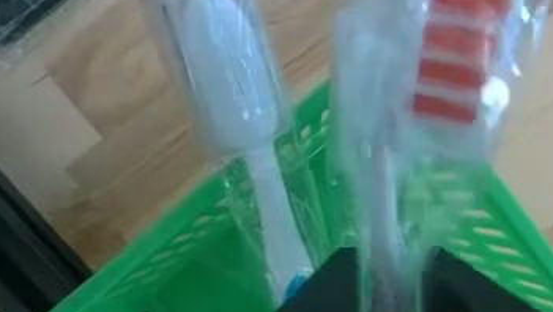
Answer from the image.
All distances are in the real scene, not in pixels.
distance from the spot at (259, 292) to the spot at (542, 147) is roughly 4.6 inches
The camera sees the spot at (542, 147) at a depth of 7.0 inches.
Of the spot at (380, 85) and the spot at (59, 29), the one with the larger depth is the spot at (59, 29).
